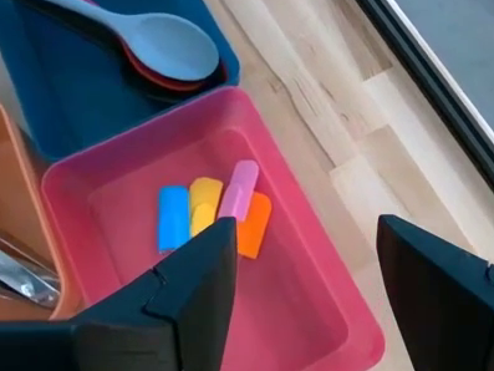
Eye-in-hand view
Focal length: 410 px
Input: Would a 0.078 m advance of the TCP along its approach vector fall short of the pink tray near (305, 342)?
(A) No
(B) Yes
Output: (B)
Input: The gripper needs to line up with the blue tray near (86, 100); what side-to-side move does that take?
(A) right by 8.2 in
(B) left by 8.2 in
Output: (B)
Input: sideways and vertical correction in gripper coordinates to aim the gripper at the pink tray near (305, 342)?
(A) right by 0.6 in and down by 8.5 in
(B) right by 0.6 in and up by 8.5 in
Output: (A)
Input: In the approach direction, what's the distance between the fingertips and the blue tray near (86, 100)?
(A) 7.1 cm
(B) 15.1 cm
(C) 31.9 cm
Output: (C)
